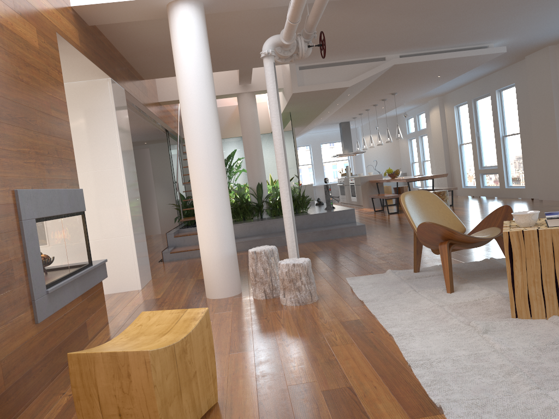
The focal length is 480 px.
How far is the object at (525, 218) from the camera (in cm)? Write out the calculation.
Endpoints: (511, 214), (539, 211)
Real size ~ 16.6 cm
Size in pixels = sqrt((539 - 511)**2 + (214 - 211)**2) = 28 px
Depth = focal length * real size / size in pixels = 480 * 16.6 / 28 = 284.6 cm
